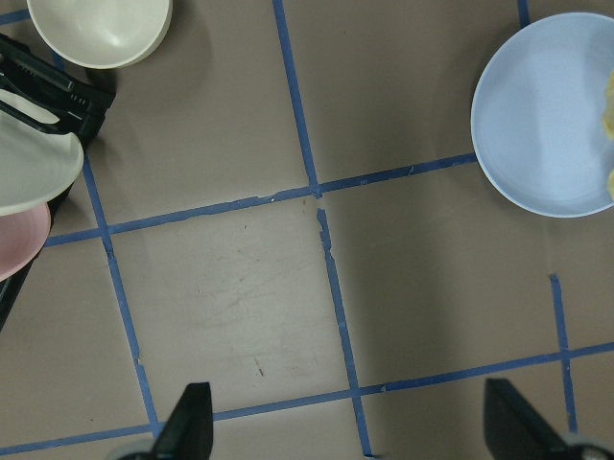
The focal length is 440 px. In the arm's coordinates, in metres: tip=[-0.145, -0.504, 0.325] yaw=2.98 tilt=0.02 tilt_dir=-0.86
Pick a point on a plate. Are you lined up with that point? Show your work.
Plate: pixel (544, 150)
Going straight down, the gripper lands at: (328, 253)
Offset right in the picture ~ 0.229 m
Offset up in the picture ~ 0.106 m
Picture right, in the arm's axes = (cos(yaw), sin(yaw)) = (cos(2.98), sin(2.98)) = (-0.987, 0.161)
Picture up, in the arm's axes = (-sin(yaw), cos(yaw)) = (-0.161, -0.987)
Move = offset right * picture right + offset up * picture up = 0.229 * (-0.987, 0.161) + 0.106 * (-0.161, -0.987) = (-0.243, -0.068) m
Goal = tip + move = (-0.145, -0.504) + (-0.243, -0.068) = (-0.388, -0.572) m
Distance to move = sqrt((-0.243)**2 + (-0.068)**2) = 0.252 m
Lined up (within 0.02 m)? 0.252 >= 0.02, so no
